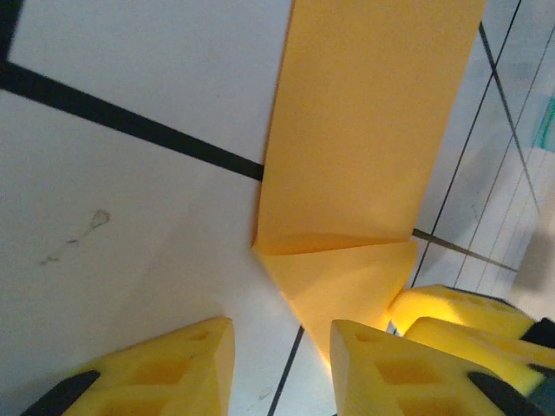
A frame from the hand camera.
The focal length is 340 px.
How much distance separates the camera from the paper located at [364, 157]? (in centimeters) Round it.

12cm.

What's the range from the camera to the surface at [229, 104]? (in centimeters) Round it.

7cm or so.

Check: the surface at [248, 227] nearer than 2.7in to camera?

No.

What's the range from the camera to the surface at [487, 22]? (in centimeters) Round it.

I'd estimate 16cm.

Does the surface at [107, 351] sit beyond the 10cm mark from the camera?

No.

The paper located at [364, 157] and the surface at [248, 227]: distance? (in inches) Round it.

I'd say 2in.

